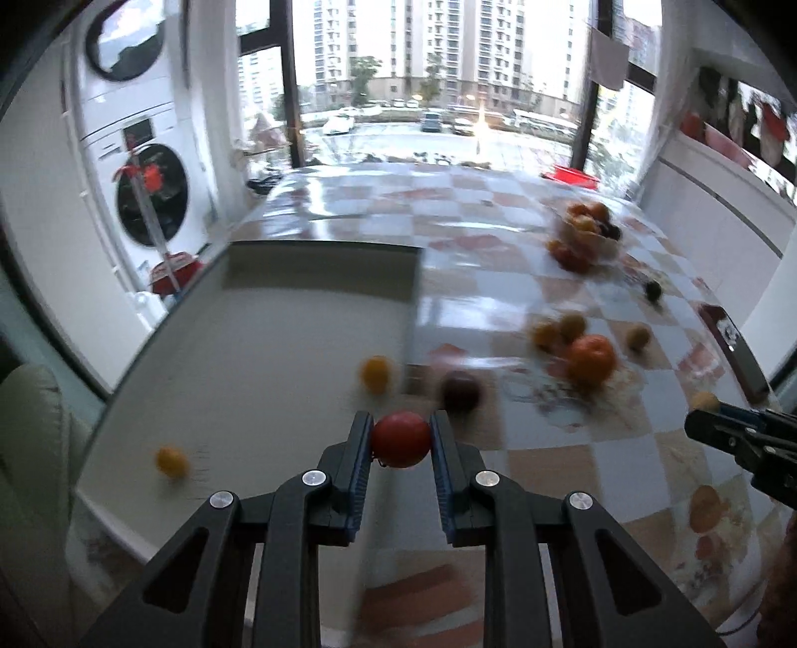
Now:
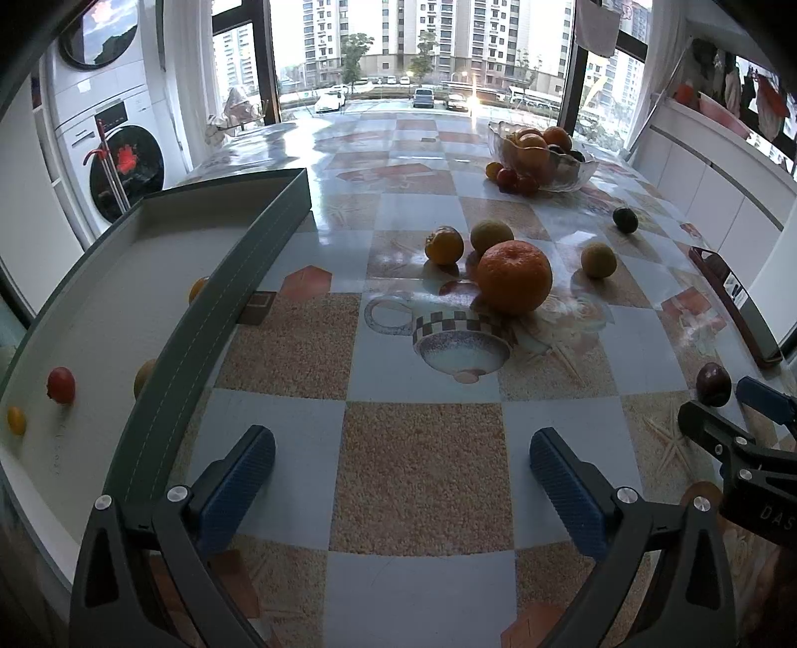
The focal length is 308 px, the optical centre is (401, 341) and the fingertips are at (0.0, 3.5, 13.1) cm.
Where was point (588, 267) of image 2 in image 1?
[631, 341]
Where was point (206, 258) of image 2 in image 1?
[334, 324]
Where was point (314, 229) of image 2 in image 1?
[431, 305]
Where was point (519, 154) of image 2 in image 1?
[577, 236]
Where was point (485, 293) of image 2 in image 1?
[573, 369]
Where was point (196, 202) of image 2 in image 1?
[292, 257]
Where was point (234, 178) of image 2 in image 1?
[345, 243]
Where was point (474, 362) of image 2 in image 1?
[573, 418]
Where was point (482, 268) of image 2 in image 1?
[574, 354]
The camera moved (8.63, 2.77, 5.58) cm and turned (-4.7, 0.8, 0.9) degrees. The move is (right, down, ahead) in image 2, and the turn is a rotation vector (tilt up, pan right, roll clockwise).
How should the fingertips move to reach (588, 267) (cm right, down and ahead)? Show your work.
Match in image 1: (631, 341)
Lens distortion: too large to triangulate
Estimated depth ≈ 17.5 cm
Right of the camera ≈ 12.5 cm
Down from the camera ≈ -4.9 cm
From the fingertips = (right, down, depth) - fingertips = (12.5, -4.9, 17.5) - (0.0, 3.5, 13.1) = (12.5, -8.4, 4.4) cm
Between the fingers? no
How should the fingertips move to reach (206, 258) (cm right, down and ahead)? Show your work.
Match in image 1: (334, 324)
Lens distortion: too large to triangulate
Estimated depth ≈ 18.7 cm
Right of the camera ≈ -14.3 cm
Down from the camera ≈ -6.1 cm
From the fingertips = (right, down, depth) - fingertips = (-14.3, -6.1, 18.7) - (0.0, 3.5, 13.1) = (-14.3, -9.6, 5.6) cm
Between the fingers? no
